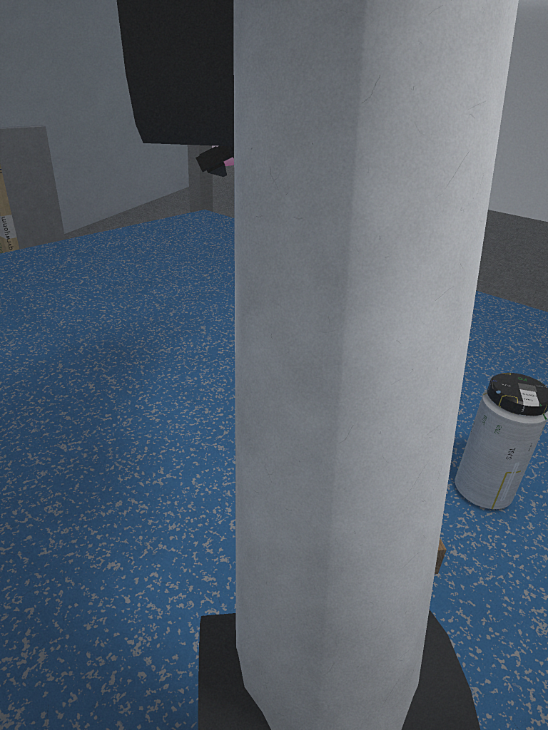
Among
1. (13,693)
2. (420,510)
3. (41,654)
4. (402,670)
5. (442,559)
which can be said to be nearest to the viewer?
(420,510)

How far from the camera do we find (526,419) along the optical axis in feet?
1.529

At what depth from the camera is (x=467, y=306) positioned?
14.8 cm

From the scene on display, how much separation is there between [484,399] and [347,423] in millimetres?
401

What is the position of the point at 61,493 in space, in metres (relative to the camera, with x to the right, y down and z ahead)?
(-0.226, 0.136, 0.522)

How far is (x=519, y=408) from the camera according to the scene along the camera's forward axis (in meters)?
0.462

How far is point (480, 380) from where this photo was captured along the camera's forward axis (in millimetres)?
757

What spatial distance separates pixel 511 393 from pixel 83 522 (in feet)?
1.434

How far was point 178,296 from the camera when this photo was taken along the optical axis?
0.965 metres

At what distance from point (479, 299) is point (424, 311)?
984mm

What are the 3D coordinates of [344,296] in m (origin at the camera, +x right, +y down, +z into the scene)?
(0.019, -0.018, 0.131)

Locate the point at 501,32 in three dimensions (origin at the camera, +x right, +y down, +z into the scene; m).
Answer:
(0.057, -0.084, 0.124)

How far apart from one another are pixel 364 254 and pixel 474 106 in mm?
45

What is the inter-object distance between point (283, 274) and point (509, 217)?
4.791 metres

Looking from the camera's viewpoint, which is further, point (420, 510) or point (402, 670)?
point (402, 670)

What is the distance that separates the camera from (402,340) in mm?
135

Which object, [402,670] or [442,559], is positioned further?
[442,559]

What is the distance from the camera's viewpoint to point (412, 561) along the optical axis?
6.47 inches

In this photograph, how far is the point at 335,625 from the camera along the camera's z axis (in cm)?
16.4

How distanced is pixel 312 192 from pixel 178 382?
0.607 metres

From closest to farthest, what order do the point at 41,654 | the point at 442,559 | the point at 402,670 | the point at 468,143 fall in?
the point at 468,143, the point at 402,670, the point at 41,654, the point at 442,559

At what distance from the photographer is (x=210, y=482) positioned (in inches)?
21.53

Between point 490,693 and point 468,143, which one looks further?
point 490,693
